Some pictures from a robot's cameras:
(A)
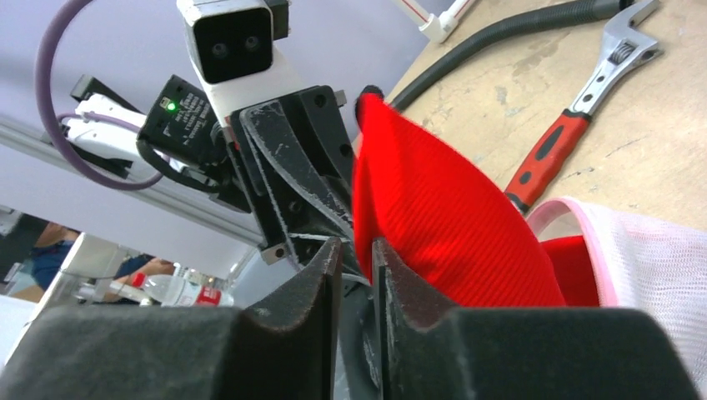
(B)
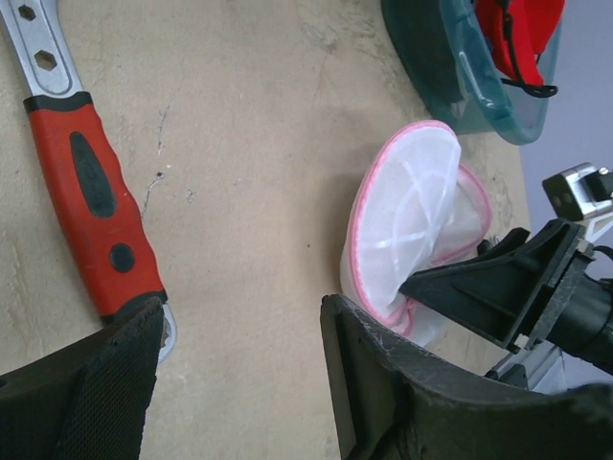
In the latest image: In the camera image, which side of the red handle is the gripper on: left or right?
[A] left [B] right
[B]
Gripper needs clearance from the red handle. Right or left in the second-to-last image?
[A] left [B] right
[A]
